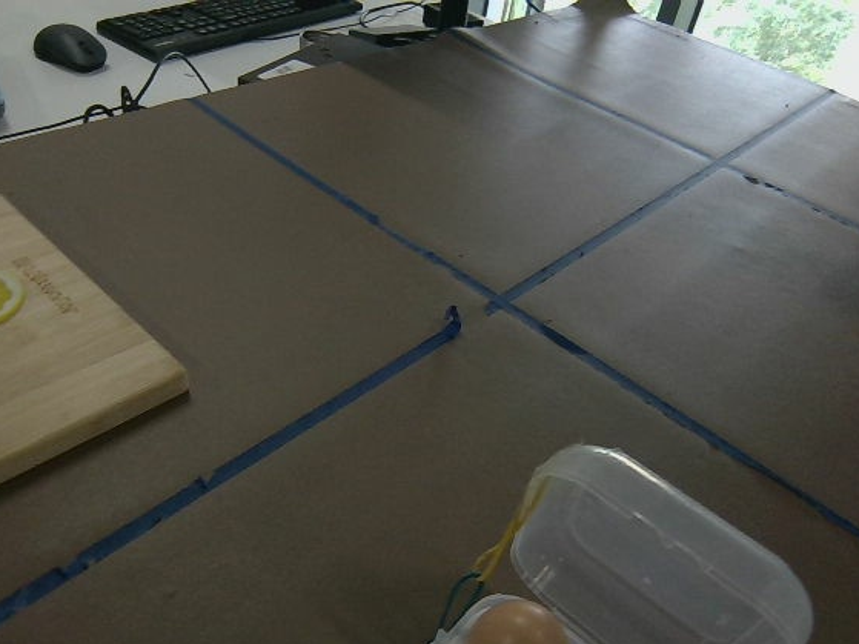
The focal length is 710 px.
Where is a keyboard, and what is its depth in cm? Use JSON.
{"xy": [223, 23], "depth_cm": 108.4}
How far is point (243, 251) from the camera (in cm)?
54.3
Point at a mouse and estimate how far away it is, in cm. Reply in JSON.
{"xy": [68, 48], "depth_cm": 92.7}
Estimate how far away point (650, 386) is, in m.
0.497
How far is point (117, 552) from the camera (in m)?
0.352
